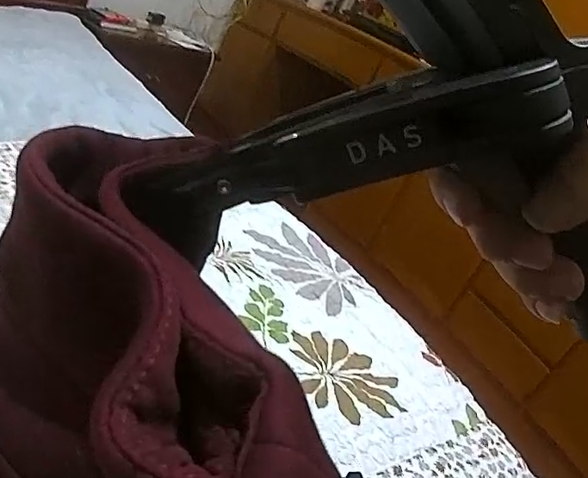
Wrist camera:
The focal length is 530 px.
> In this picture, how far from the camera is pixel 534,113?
About 13.5 centimeters.
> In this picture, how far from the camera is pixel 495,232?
About 20.0 centimeters.
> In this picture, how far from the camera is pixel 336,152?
About 14.7 centimeters.
